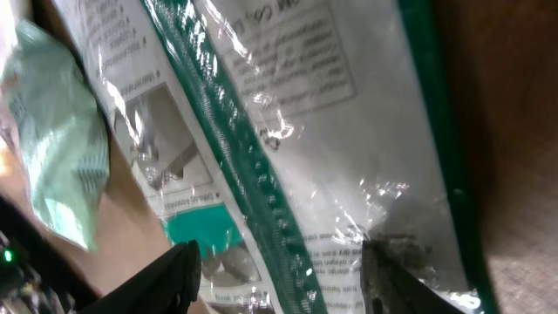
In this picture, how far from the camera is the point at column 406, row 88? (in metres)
0.068 meters
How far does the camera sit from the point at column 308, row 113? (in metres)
0.080 meters
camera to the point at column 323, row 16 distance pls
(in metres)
0.070 meters
